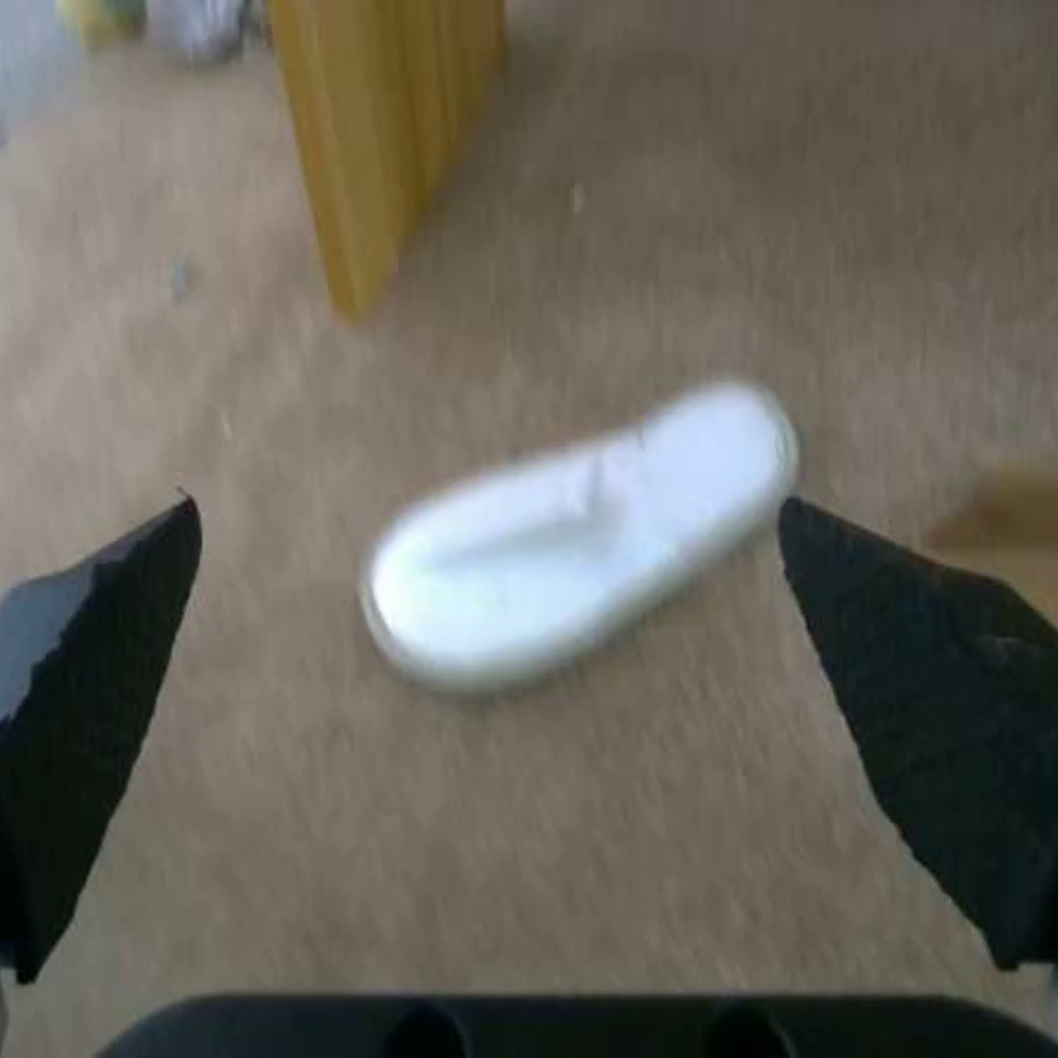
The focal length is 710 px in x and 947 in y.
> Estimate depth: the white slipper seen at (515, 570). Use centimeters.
38.4 cm
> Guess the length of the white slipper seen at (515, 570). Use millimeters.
260 mm
